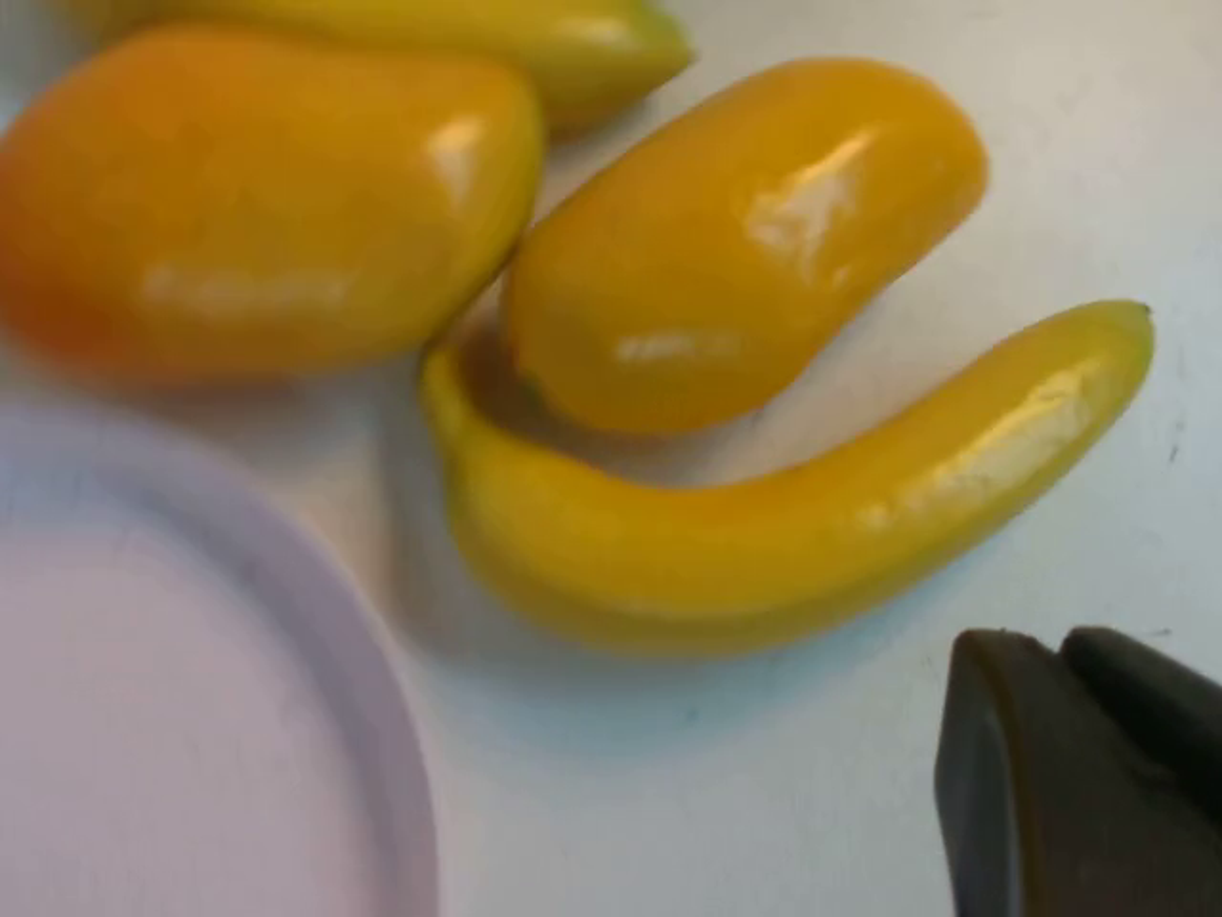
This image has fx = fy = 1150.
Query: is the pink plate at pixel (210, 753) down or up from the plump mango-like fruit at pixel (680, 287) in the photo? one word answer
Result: down
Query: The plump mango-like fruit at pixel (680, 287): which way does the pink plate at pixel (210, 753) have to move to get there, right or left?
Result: right
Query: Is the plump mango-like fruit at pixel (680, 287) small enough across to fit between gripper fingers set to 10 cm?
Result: yes
